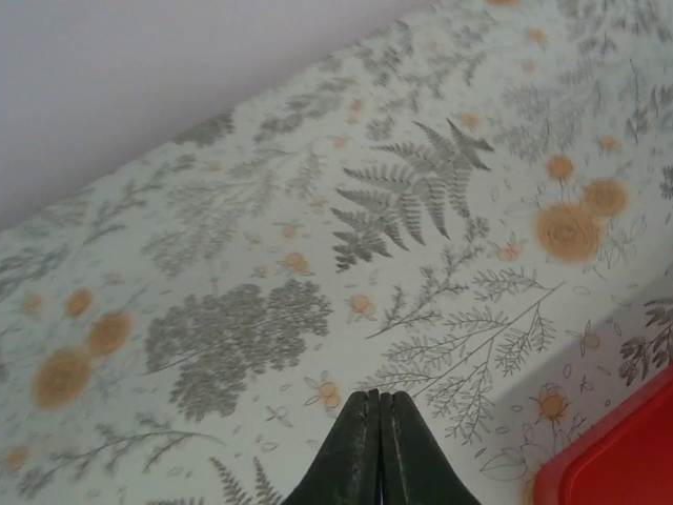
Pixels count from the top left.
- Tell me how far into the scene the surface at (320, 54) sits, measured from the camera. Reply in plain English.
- From the viewpoint of this photo, the surface at (320, 54) is 0.43 meters away.
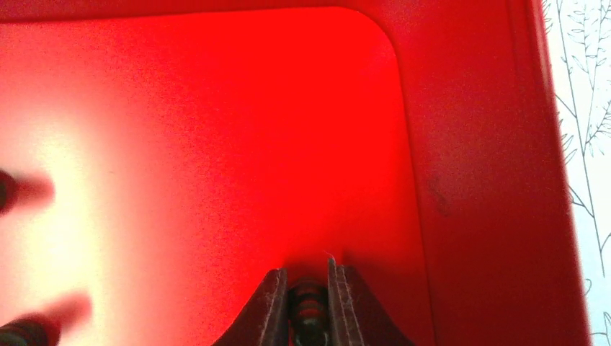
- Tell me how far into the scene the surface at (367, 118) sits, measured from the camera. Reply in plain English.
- From the viewpoint of this photo, the surface at (367, 118) is 0.10 meters away.
